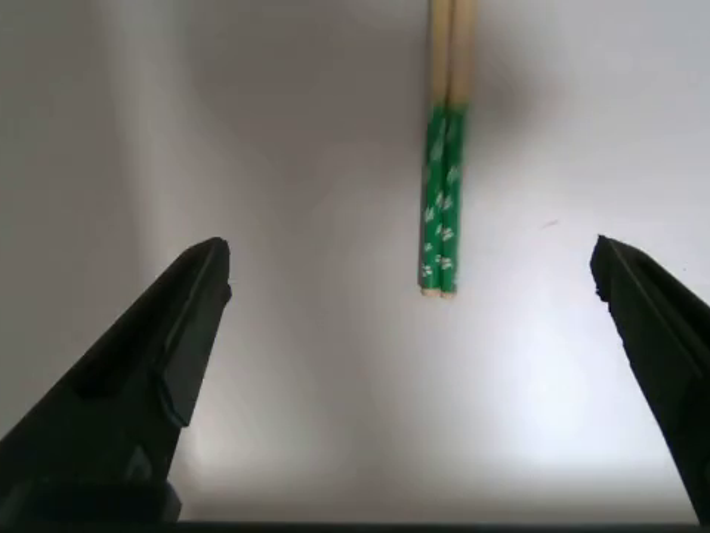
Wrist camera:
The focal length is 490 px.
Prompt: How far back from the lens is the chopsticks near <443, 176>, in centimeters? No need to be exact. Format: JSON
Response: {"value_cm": 21}

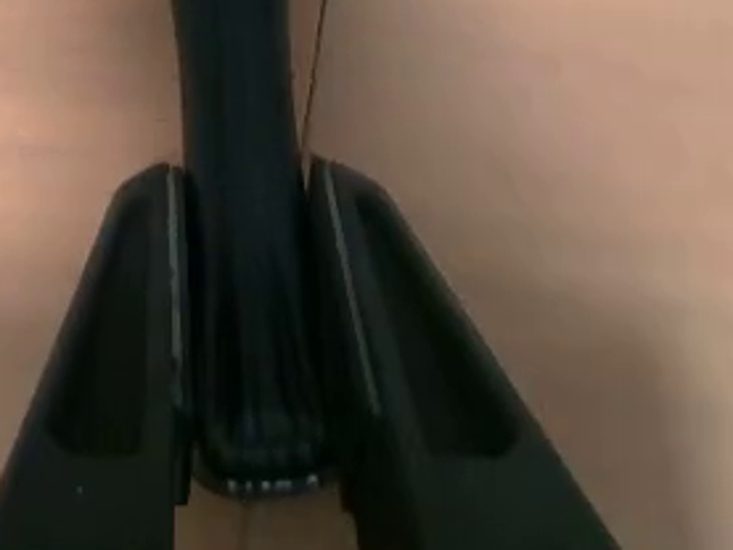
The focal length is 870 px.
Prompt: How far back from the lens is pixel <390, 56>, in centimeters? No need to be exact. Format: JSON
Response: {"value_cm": 15}

